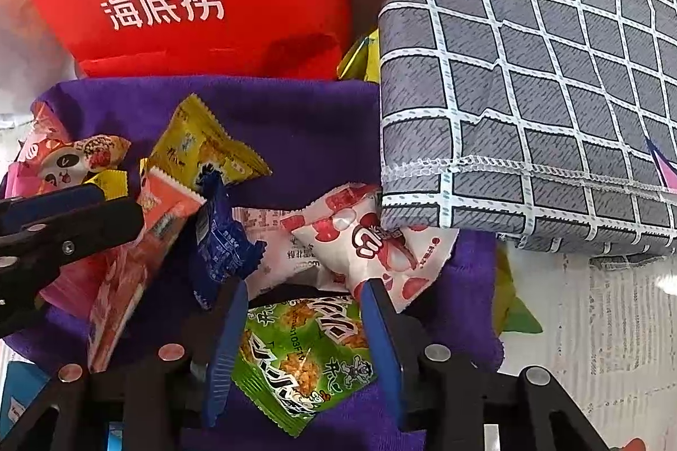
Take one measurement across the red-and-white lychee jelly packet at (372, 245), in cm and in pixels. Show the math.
Physical span: about 7.2 cm
Opposite edges: (305, 207), (434, 280)
Apparent span = sqrt((434 - 305)^2 + (280 - 207)^2) = 148 px
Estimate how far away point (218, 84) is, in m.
0.213
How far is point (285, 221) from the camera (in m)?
0.166
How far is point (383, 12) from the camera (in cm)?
18.5
